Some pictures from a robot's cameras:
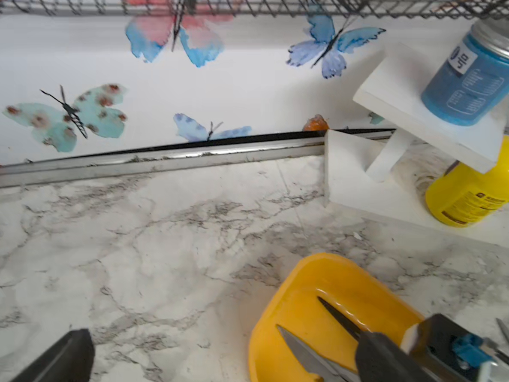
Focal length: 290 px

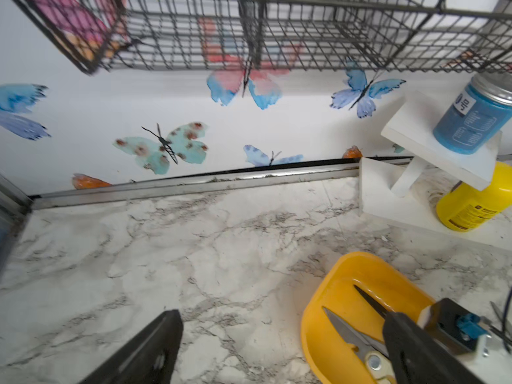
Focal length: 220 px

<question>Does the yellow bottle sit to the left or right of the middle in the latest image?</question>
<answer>right</answer>
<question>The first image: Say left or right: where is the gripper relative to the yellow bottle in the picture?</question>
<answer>left</answer>
